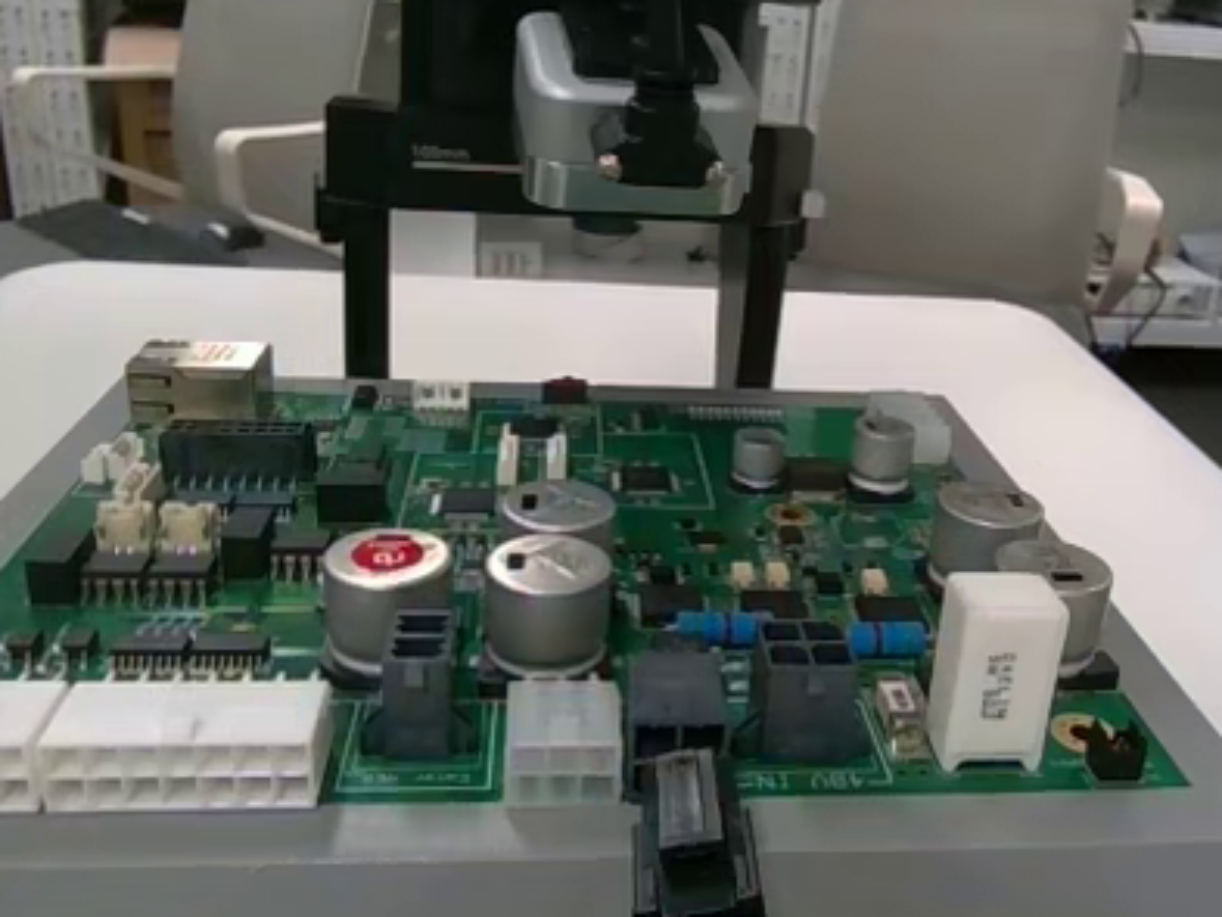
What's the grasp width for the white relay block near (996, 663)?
16 millimeters
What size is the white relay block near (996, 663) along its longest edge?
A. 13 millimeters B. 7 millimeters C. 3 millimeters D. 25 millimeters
D. 25 millimeters
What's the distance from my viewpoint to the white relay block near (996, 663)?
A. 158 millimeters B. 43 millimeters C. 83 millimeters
A. 158 millimeters
